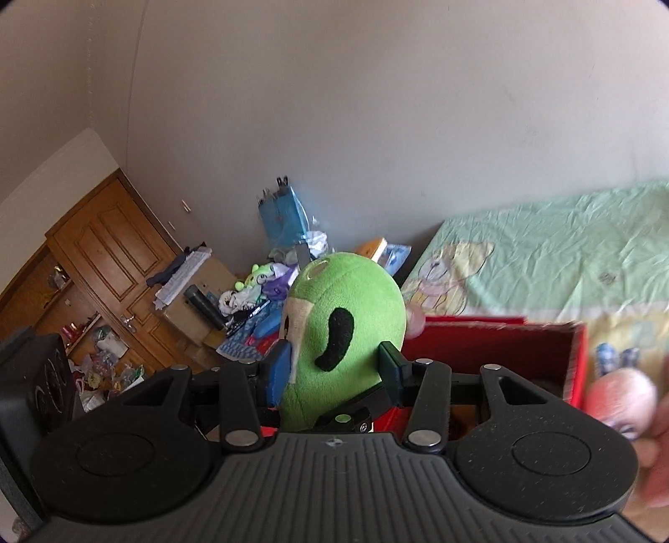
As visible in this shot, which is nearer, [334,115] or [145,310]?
[334,115]

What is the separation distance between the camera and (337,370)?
13.0cm

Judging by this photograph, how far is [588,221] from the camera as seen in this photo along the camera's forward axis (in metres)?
0.396

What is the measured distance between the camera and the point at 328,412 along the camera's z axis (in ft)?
0.417

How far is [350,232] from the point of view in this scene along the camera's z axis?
3.192ft

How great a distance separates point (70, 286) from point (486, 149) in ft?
9.879

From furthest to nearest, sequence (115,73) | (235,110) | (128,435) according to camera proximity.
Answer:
(115,73)
(235,110)
(128,435)

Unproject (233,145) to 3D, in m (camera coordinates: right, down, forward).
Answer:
(-0.365, -0.447, 1.011)

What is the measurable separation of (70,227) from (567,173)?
304.5 centimetres

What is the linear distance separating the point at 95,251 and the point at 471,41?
110.34 inches

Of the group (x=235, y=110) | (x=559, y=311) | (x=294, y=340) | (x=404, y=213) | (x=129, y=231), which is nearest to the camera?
(x=294, y=340)

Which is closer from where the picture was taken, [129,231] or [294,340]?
[294,340]

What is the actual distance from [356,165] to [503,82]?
435mm

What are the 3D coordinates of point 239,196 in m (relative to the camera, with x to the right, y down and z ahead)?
(-0.399, -0.309, 1.225)

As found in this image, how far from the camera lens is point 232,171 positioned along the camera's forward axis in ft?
3.705

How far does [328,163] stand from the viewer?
821mm

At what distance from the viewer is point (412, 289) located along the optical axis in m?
0.582

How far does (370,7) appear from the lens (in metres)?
0.440

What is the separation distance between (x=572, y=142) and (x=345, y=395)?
0.579m

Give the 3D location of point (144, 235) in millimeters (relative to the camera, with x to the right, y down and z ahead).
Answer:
(-1658, -311, 2332)

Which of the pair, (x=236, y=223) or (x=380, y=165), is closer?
(x=380, y=165)

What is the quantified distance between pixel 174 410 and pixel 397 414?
1.029 ft

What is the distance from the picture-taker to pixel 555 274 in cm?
37.9
